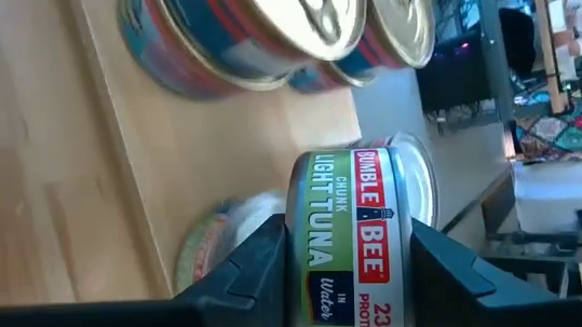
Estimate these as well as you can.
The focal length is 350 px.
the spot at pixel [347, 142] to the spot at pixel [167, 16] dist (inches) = 7.1
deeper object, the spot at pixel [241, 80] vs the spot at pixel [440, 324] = spot at pixel [241, 80]
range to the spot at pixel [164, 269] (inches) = 6.6
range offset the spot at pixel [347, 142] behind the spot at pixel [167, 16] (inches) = 5.8
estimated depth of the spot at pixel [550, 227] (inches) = 118.2
